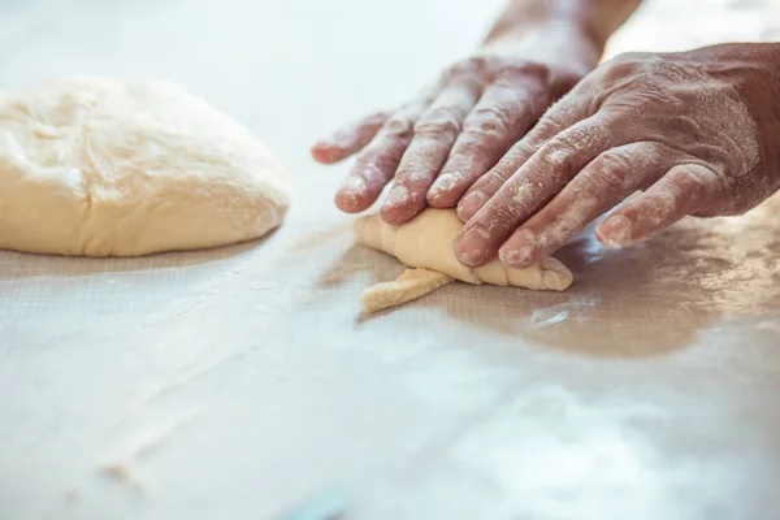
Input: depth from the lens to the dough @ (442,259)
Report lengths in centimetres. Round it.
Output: 57 cm
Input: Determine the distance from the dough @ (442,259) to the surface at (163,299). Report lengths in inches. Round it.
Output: 5 in
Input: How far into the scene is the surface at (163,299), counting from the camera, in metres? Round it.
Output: 0.57 m
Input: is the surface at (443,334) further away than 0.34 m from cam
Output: Yes
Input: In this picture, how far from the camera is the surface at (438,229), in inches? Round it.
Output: 23 in
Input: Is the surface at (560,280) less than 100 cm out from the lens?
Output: Yes
